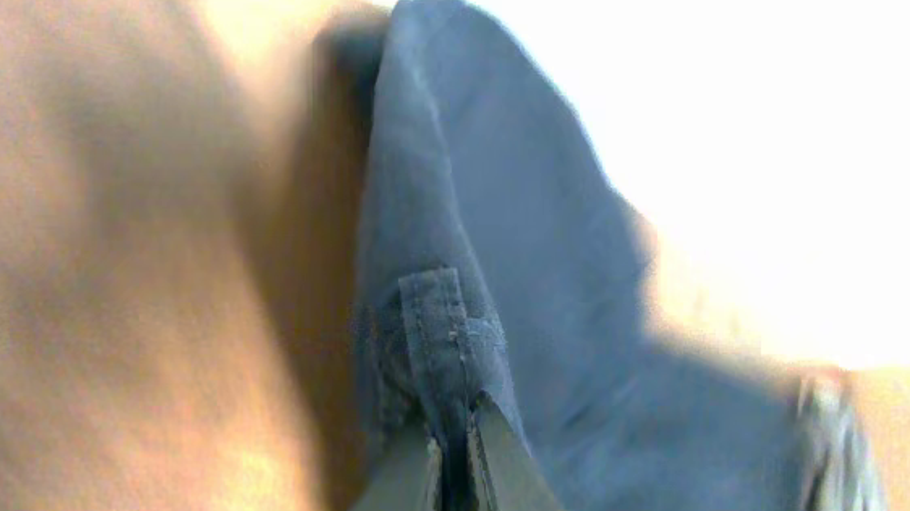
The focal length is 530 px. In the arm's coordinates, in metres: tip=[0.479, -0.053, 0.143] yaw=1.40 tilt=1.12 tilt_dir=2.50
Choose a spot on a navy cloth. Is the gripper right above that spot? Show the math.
Navy cloth: pixel (570, 354)
Going straight down, the gripper lands at: (164, 455)
Error right in the picture ≈ 0.271 m
Error up in the picture ≈ 0.087 m
Picture right, in the arm's axes = (cos(yaw), sin(yaw)) = (cos(1.40), sin(1.40)) = (0.170, 0.985)
Picture up, in the arm's axes = (-sin(yaw), cos(yaw)) = (-0.985, 0.170)
Move = error right * picture right + error up * picture up = 0.271 * (0.170, 0.985) + 0.087 * (-0.985, 0.170) = (-0.040, 0.282) m
Goal = tip + move = (0.479, -0.053) + (-0.040, 0.282) = (0.439, 0.229) m
Length of the move = sqrt((-0.040)^2 + 0.282^2) = 0.285 m
Lined up (within 0.02 m)? 0.285 >= 0.02, so no
